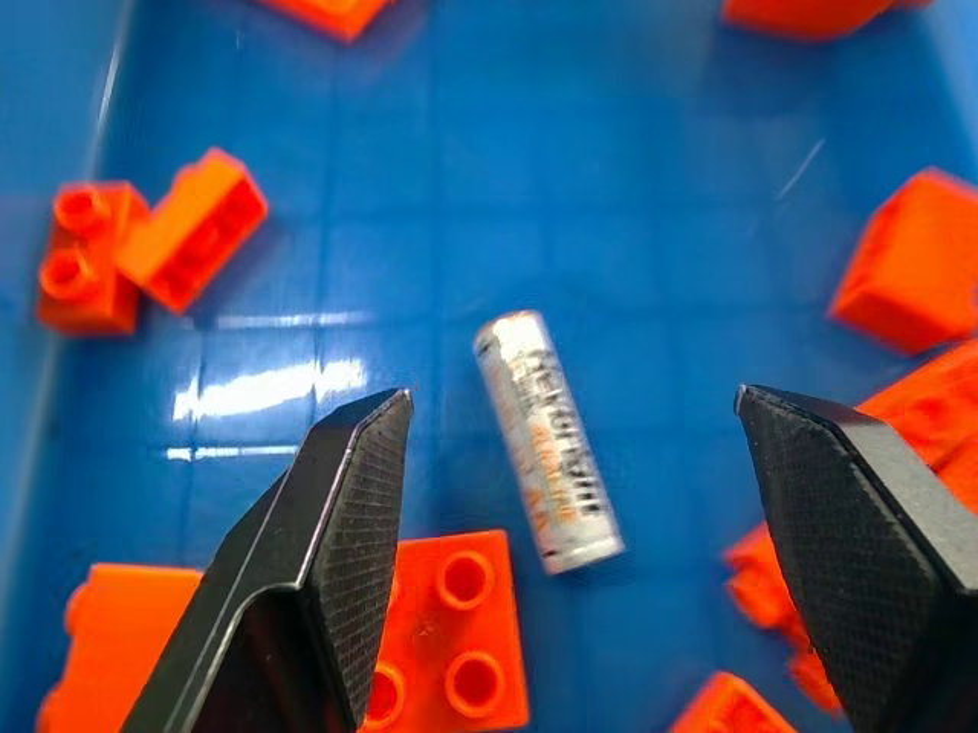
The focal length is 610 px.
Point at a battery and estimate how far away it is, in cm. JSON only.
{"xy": [566, 497], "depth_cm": 11.1}
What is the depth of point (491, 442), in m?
0.129
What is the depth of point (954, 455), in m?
0.113
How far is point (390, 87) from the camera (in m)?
0.159
